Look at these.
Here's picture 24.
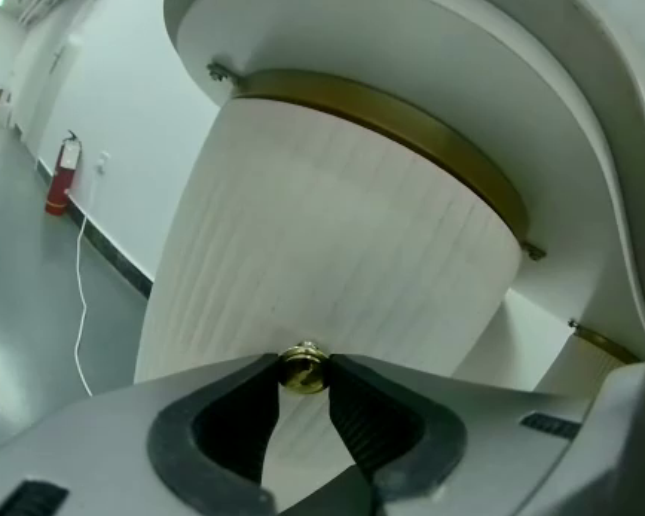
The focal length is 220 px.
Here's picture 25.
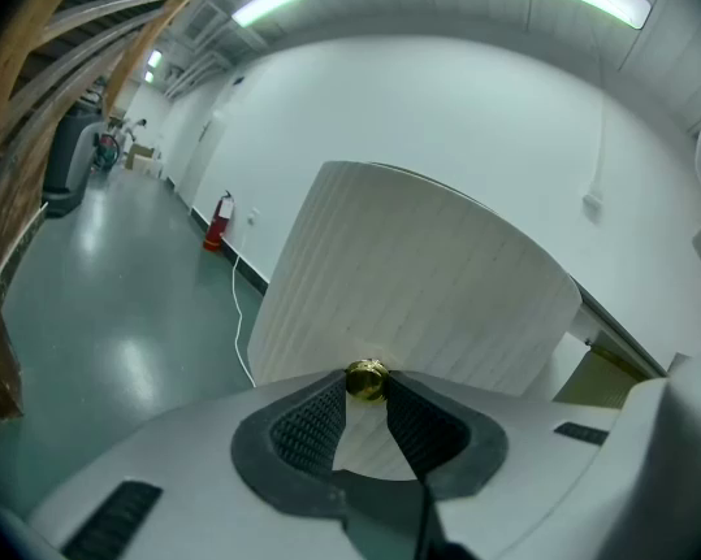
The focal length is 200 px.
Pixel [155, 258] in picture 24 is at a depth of 75.5 centimeters.
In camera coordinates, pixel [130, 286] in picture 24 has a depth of 76.9 centimeters.
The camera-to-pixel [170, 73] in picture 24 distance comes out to 67.5 centimeters.
